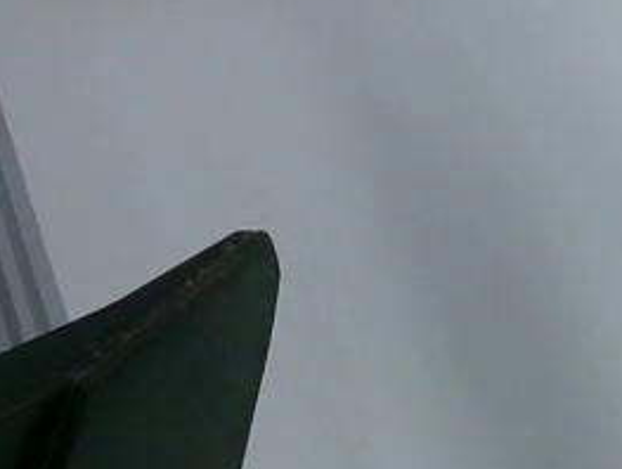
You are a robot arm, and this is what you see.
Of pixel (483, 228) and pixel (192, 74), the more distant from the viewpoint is pixel (192, 74).
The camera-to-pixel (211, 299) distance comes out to 12.5 cm.
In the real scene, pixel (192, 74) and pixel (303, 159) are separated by 8.7 cm, point to point.
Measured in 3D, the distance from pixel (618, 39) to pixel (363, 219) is 16.5 cm.
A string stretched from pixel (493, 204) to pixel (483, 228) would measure 1.3 cm.
